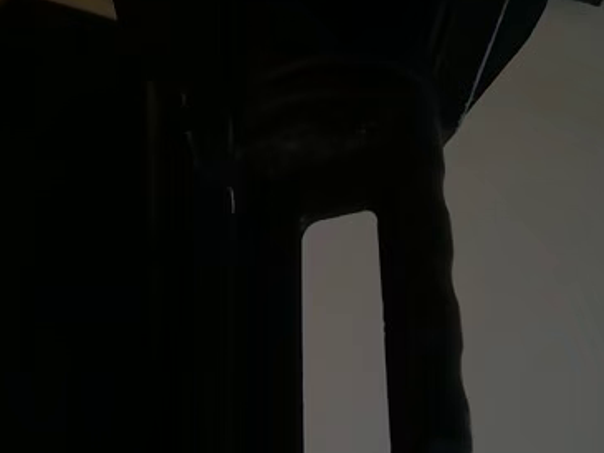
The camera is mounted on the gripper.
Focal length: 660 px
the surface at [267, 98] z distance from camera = 68 millimetres
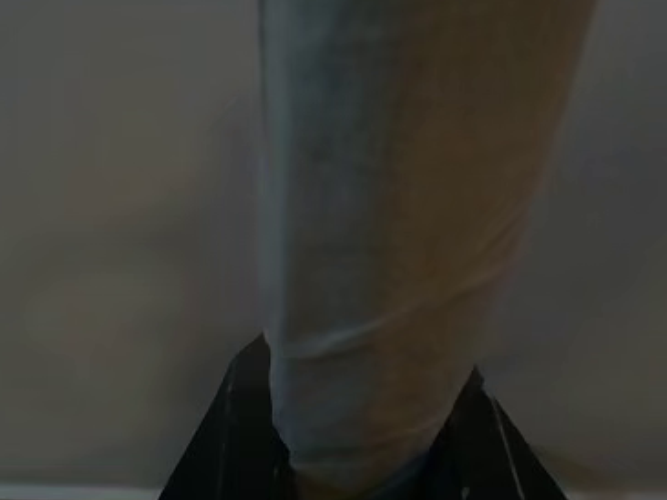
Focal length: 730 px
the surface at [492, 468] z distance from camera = 68 millimetres
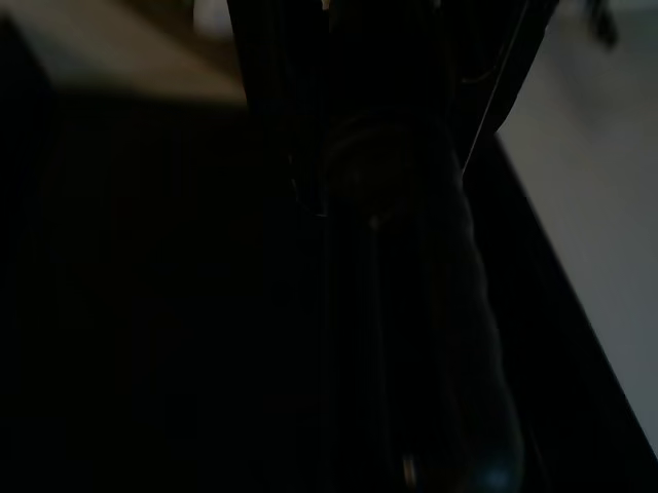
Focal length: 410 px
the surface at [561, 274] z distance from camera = 415 millimetres
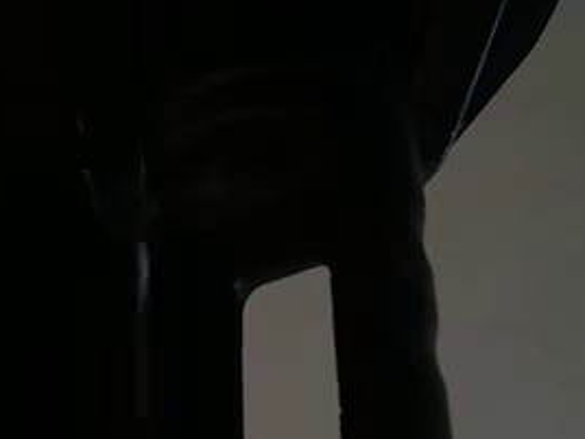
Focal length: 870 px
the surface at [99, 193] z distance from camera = 73 millimetres
